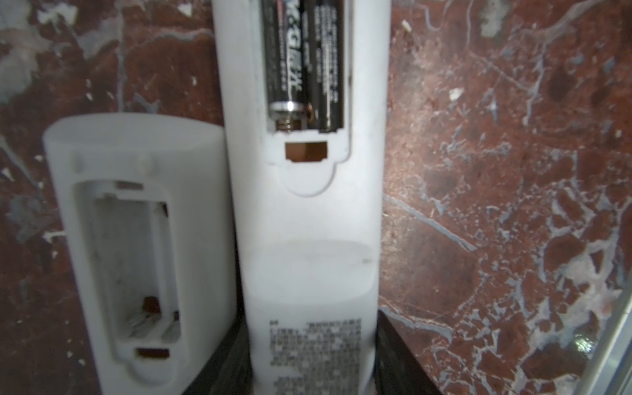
I'd like to know which is nearer the camera: the spot at x=507, y=208 or the spot at x=287, y=197.
The spot at x=287, y=197.

depth of the spot at x=186, y=343
Roughly is fine.
8 cm.

Between the spot at x=516, y=157 and the spot at x=287, y=197, what's the distance? Roughly is fine.
9 cm.

Estimate the real-world distance between the spot at x=90, y=14 and the spot at x=507, y=208. Roughly is fine.
16 cm.

The spot at x=516, y=157 is how far from the camera? Roughly is fine.
8 cm.

The spot at x=385, y=319 is how far from the camera? Roughly is fine.
8 cm.

distance from camera to the spot at x=223, y=359? Roughly is fine.
7 cm.

How much distance lies between the spot at x=385, y=319 and the spot at x=186, y=343, point to point? Roughly is fine.
7 cm.

